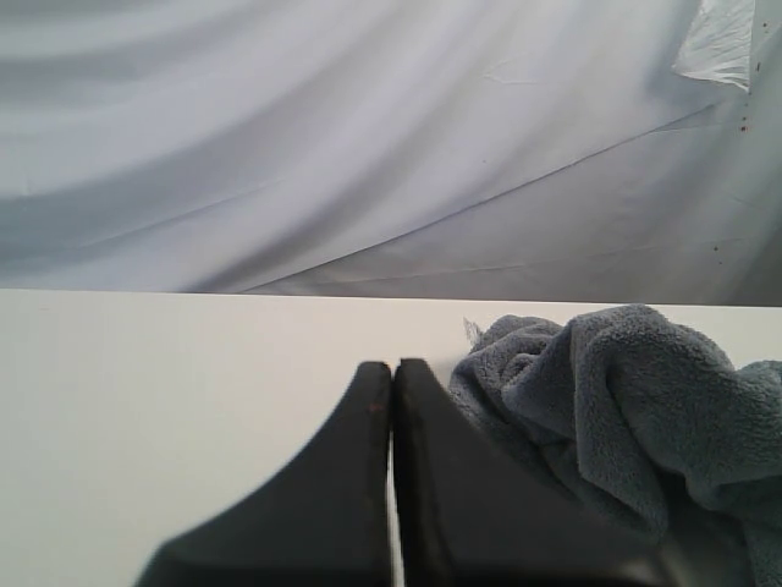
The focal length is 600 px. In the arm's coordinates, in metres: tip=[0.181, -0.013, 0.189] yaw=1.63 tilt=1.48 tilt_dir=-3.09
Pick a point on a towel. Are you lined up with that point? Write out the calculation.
Towel: at (635, 402)
Going straight down, the gripper lands: below the picture
Offset right in the picture: about 0.093 m
Offset up in the picture: about 0.090 m
Picture right, in the arm's axes = (cos(yaw), sin(yaw)) = (cos(1.63), sin(1.63)) = (-0.059, 0.998)
Picture up, in the arm's axes = (-sin(yaw), cos(yaw)) = (-0.998, -0.059)
Move = offset right * picture right + offset up * picture up = 0.093 * (-0.059, 0.998) + 0.090 * (-0.998, -0.059) = (-0.095, 0.088) m
New position = tip + move = (0.181, -0.013) + (-0.095, 0.088) = (0.086, 0.075) m
Distance to move = sqrt((-0.095)^2 + 0.088^2) = 0.129 m
Lined up (within 0.02 m)? 0.129 >= 0.02, so no
